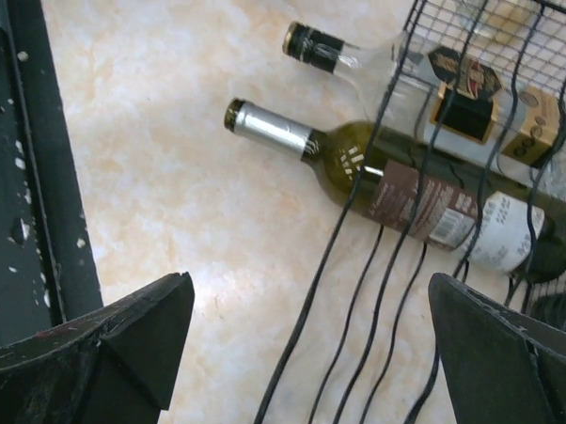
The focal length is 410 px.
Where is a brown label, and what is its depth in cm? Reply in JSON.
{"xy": [529, 146], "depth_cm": 32.7}
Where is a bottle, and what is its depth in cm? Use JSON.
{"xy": [330, 150], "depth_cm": 31.8}
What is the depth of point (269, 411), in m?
0.336
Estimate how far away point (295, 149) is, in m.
0.324
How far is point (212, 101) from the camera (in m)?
0.391
